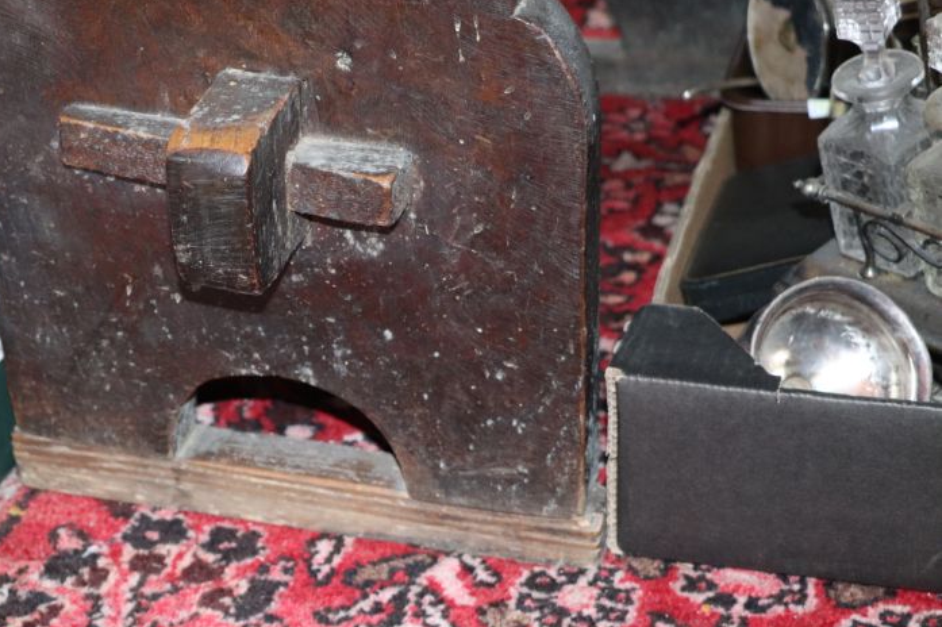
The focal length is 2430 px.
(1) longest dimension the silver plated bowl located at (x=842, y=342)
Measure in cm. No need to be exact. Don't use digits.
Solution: eleven centimetres
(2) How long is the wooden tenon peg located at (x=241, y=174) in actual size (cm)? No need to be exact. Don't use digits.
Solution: twenty centimetres
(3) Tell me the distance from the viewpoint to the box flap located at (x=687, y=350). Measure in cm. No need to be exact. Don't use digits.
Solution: one hundred forty-five centimetres
